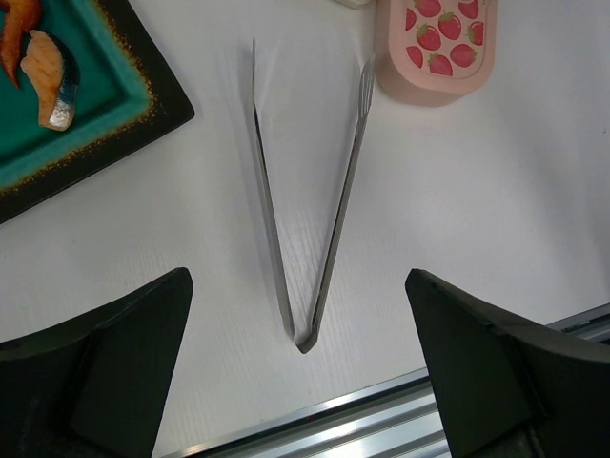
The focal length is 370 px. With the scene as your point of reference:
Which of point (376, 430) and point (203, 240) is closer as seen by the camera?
point (203, 240)

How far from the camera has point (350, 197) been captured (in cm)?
35.5

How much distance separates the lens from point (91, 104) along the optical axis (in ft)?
0.99

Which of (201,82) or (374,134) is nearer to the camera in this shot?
(201,82)

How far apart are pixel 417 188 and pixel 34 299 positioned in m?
0.35

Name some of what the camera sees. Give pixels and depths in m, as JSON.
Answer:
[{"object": "aluminium rail", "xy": [381, 411], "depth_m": 0.357}, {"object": "dark tray", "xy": [144, 86], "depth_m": 0.306}, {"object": "pink lunch box", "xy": [436, 49], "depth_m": 0.323}]

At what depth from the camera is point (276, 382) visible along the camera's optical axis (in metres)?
0.34

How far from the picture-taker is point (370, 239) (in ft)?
1.17

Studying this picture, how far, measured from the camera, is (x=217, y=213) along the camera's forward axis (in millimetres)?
331

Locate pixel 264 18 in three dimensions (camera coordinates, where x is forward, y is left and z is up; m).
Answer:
(0.343, 0.039, 0.199)

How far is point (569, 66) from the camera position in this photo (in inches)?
15.94

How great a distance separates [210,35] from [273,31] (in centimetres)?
5.8

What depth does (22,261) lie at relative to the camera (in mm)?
301

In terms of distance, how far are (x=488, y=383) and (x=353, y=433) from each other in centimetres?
30.6

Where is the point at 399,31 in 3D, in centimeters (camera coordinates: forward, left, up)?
(31.8, -8.1, 17.3)

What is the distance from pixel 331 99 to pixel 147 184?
0.18 meters

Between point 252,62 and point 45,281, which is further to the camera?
point 252,62

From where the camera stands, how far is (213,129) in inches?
13.08
